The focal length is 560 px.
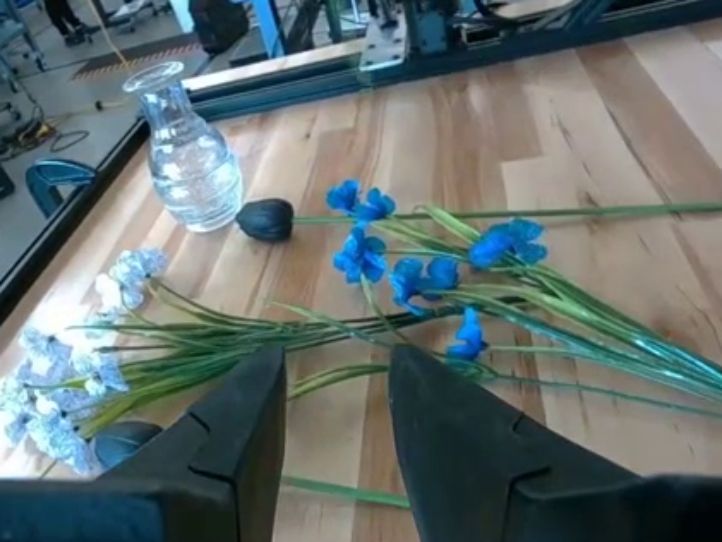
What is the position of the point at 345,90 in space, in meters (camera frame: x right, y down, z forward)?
(-0.019, -0.206, 0.638)

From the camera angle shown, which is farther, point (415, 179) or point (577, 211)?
point (415, 179)

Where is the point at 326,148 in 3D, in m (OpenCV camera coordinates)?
(-0.035, -0.120, 0.546)

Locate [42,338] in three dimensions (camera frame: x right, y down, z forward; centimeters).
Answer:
(-21.8, 4.6, 35.6)

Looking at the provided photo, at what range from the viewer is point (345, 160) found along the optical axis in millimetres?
519

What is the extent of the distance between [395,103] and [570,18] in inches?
7.56

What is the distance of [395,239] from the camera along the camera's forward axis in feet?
1.346

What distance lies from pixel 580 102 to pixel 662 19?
0.522 feet

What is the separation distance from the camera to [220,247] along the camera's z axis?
0.453 metres

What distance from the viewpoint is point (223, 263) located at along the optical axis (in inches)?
17.12

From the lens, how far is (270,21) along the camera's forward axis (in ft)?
5.227

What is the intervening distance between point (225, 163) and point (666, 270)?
32.7cm

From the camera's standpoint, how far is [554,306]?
0.932 ft

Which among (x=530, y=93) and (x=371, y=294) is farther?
(x=530, y=93)

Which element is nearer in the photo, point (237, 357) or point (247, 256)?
point (237, 357)

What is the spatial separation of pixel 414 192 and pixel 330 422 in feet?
0.715

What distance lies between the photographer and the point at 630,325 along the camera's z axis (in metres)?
0.268

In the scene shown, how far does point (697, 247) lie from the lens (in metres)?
0.342

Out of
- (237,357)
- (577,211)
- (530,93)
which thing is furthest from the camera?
(530,93)

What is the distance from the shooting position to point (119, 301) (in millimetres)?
414

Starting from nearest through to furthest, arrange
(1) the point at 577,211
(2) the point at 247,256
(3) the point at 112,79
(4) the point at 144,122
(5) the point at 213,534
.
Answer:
(5) the point at 213,534
(1) the point at 577,211
(2) the point at 247,256
(4) the point at 144,122
(3) the point at 112,79

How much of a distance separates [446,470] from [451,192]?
1.232ft
